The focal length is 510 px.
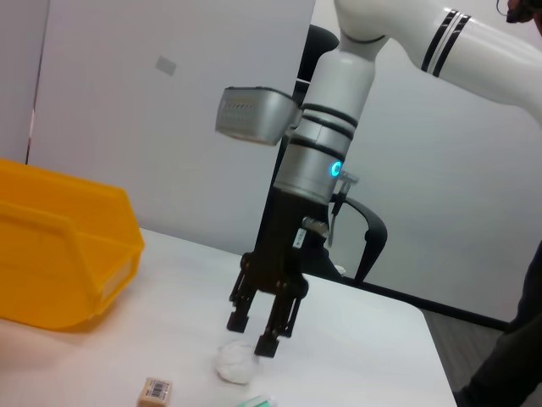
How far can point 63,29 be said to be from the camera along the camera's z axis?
804 mm

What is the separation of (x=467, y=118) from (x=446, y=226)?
516mm

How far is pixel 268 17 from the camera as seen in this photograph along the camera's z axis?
2.560 feet

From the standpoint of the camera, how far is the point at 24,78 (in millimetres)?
782

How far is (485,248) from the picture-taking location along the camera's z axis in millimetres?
2493

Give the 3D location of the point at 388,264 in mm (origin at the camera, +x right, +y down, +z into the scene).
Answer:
(611, 294, 2562)

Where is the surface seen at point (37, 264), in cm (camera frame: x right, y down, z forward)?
(-20.5, 5.4, 46.9)

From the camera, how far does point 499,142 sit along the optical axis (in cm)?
235.5

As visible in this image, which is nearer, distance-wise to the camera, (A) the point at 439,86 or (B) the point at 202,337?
(B) the point at 202,337

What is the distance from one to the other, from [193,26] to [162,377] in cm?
53.6

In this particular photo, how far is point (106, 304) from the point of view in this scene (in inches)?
19.82

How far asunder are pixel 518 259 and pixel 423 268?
438 mm

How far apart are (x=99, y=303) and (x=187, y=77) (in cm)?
43.9

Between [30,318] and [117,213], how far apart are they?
0.14 meters

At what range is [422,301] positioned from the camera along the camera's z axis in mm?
2590

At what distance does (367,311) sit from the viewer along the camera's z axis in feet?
2.37

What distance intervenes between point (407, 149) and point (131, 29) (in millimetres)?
1818

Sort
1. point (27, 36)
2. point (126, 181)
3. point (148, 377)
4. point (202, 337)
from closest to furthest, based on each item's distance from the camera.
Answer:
point (148, 377), point (202, 337), point (27, 36), point (126, 181)

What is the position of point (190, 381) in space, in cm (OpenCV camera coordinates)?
(-6.7, 16.0, 47.0)

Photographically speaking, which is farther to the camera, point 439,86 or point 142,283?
point 439,86

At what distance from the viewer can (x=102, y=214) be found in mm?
584

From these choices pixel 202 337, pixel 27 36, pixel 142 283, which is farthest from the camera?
pixel 27 36

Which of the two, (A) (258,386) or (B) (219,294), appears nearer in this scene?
(A) (258,386)
